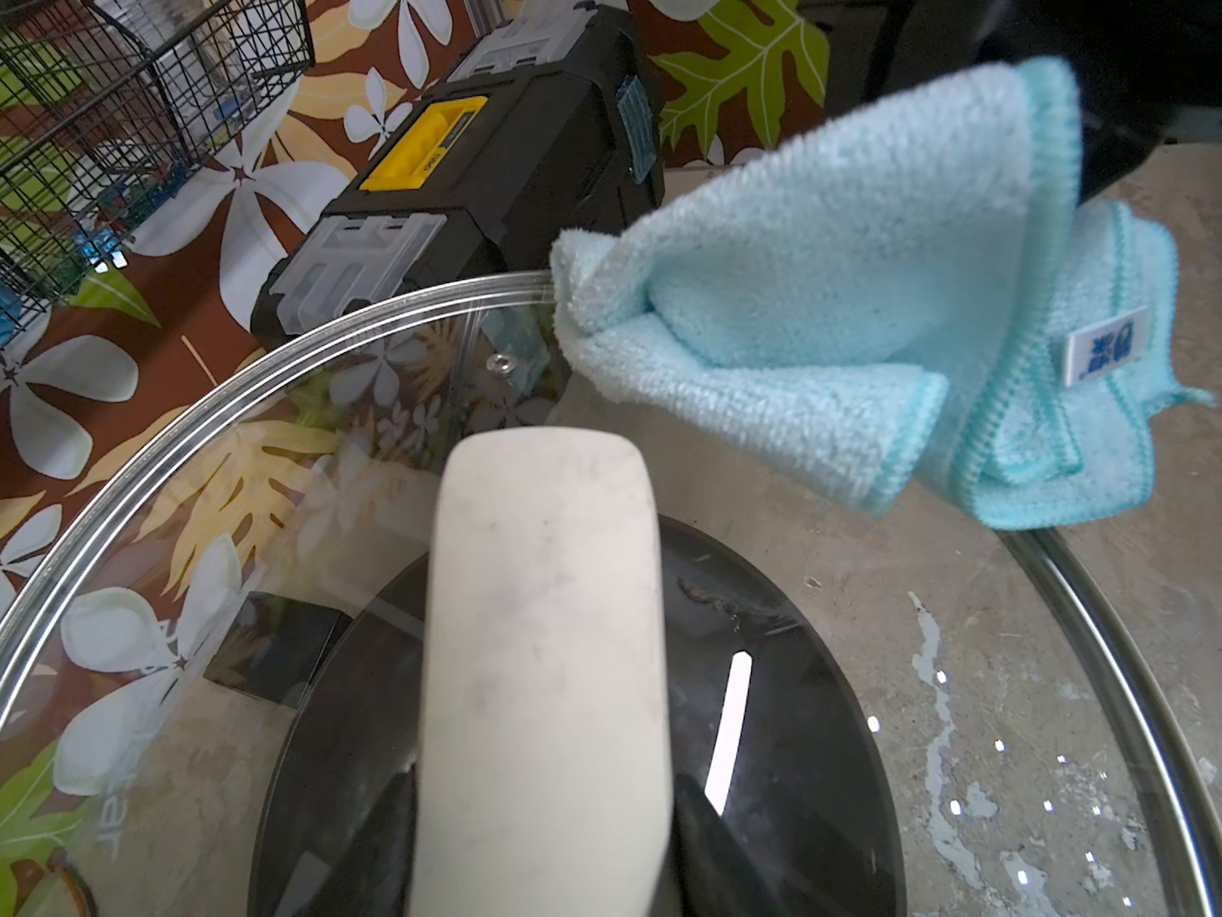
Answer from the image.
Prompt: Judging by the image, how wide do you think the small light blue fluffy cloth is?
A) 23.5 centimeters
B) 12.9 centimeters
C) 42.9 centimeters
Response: B)

